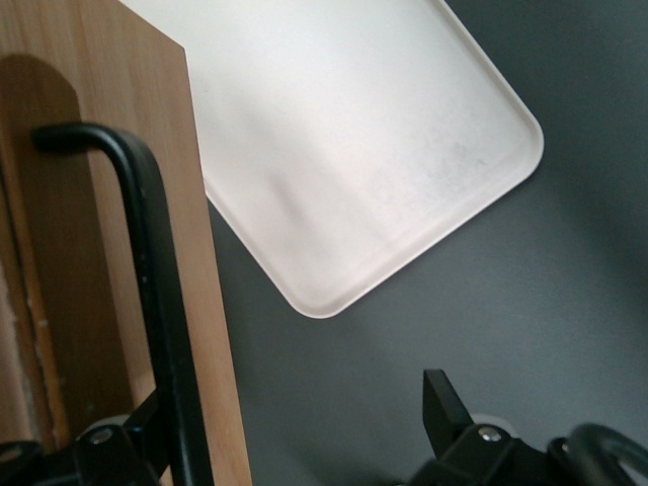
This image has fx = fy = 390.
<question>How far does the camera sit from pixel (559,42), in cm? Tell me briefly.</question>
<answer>Estimated at 31.4 centimeters.</answer>
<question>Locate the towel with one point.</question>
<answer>I can't tell, because I don't see any towel.</answer>
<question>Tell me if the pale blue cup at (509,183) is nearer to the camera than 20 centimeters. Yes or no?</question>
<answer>There isn't a pale blue cup in this view.</answer>
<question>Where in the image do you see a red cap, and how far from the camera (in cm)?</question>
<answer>This photo doesn't show any red cap.</answer>
